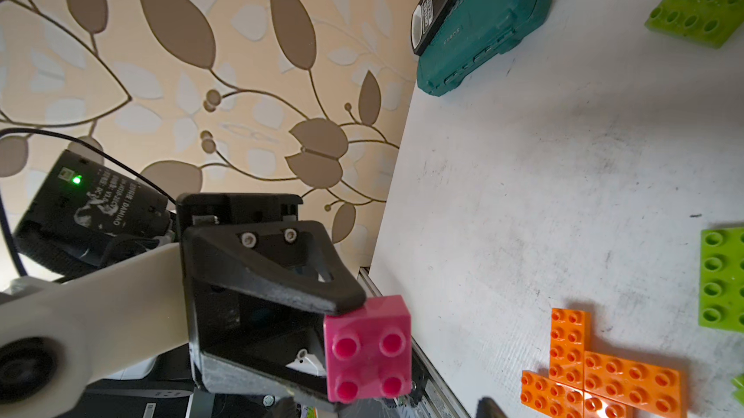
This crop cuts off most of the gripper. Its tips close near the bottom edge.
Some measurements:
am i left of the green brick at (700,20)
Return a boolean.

true

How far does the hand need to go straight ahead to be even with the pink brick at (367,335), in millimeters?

19 mm

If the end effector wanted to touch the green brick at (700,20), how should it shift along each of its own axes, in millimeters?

right by 236 mm; up by 136 mm; forward by 208 mm

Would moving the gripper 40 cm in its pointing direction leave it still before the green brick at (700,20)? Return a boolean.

false

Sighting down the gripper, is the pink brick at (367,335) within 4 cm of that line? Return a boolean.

true

